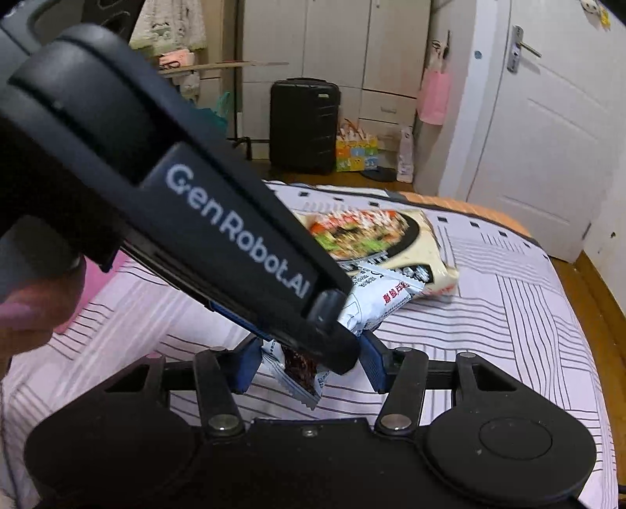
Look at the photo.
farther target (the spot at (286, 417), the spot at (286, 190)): spot at (286, 190)
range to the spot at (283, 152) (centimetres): 146.9
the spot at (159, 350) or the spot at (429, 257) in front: spot at (159, 350)
